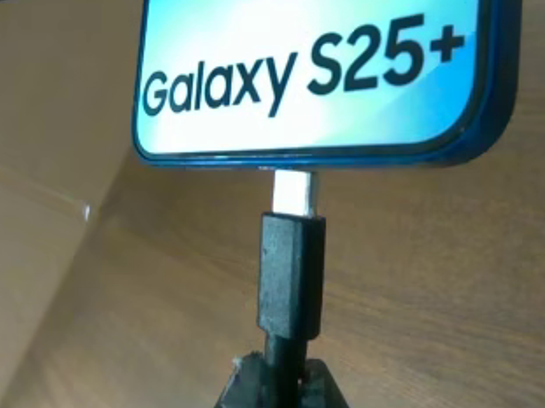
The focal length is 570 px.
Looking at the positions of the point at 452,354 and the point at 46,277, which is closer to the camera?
the point at 452,354

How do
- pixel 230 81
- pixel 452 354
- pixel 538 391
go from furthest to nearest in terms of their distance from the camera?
pixel 452 354, pixel 538 391, pixel 230 81

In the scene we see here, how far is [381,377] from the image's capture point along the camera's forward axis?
14.89 inches

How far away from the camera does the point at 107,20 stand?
0.855 m

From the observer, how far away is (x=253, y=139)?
0.282ft

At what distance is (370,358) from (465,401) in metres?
0.078

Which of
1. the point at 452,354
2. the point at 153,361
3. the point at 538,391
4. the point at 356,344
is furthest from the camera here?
the point at 153,361

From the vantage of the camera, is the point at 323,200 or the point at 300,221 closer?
the point at 300,221

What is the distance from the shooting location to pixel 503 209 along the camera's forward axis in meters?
0.361

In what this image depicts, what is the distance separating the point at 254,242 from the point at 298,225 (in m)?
0.464

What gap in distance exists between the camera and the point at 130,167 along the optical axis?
34.67 inches

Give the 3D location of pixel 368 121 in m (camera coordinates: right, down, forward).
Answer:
(0.012, -0.011, 0.072)

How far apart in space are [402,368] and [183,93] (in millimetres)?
314

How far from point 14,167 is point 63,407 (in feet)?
1.126

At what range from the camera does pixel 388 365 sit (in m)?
0.379

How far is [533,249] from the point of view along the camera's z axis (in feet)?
1.099

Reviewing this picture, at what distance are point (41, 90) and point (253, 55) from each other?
2.685 feet

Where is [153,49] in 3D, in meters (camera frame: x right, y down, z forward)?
(-0.022, -0.029, 0.106)

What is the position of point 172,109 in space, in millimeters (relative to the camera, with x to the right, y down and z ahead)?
(-18, -17, 100)

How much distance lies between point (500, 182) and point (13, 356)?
0.772m

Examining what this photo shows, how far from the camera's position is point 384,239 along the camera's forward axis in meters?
0.427

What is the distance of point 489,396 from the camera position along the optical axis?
1.043ft

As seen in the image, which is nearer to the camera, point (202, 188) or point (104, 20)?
point (202, 188)
